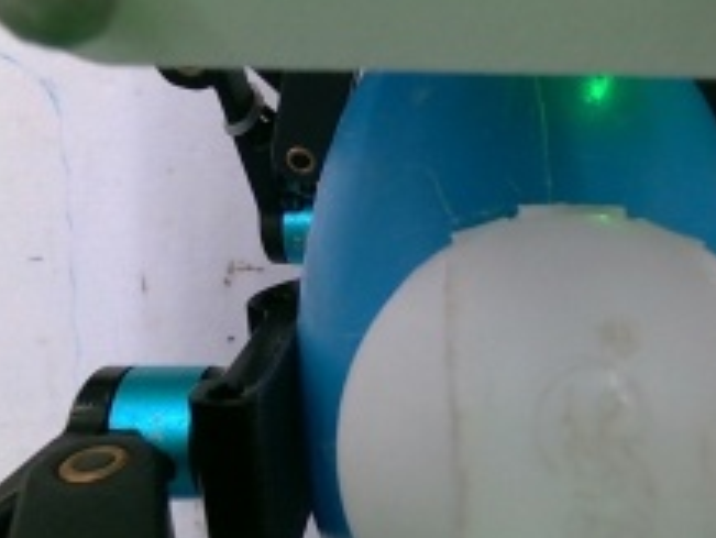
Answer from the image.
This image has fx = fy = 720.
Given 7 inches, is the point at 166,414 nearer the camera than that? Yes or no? Yes
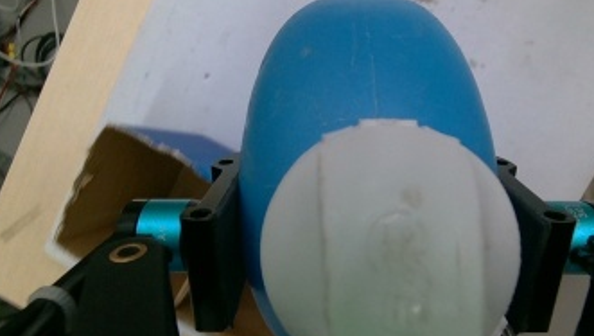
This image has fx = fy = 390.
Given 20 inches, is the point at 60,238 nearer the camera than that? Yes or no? Yes
